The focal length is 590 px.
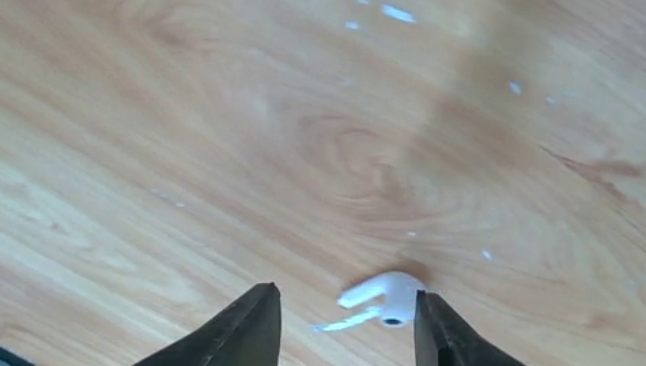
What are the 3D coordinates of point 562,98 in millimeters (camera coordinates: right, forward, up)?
(67, 159, 23)

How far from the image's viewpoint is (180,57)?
0.613 ft

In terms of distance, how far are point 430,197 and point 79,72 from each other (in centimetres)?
12.1

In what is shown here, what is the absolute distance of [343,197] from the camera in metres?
0.190

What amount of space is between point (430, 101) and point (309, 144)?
0.041 meters

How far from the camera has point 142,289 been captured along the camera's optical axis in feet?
0.755

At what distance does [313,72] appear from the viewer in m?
0.176

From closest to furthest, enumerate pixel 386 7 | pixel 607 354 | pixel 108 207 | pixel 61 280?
pixel 386 7 → pixel 607 354 → pixel 108 207 → pixel 61 280

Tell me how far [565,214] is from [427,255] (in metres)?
0.045

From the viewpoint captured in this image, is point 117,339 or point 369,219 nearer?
point 369,219

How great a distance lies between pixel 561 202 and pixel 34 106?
17.7cm

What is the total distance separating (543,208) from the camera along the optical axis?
6.80 inches

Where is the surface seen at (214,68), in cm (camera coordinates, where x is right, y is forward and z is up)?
(-3.3, 18.5, 3.4)

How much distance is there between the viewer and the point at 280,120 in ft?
0.609

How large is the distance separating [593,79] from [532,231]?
49 mm

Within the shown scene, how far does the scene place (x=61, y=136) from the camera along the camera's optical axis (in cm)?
21.1

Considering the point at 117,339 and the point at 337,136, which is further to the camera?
the point at 117,339

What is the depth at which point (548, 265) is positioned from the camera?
17.9cm

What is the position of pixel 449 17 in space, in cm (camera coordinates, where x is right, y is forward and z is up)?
(3.5, 15.9, 4.5)

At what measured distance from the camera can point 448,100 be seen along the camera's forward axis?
0.168 m

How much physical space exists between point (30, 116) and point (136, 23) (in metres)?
0.057

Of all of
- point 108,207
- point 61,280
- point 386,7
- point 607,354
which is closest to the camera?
point 386,7

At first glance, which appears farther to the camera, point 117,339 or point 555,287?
point 117,339
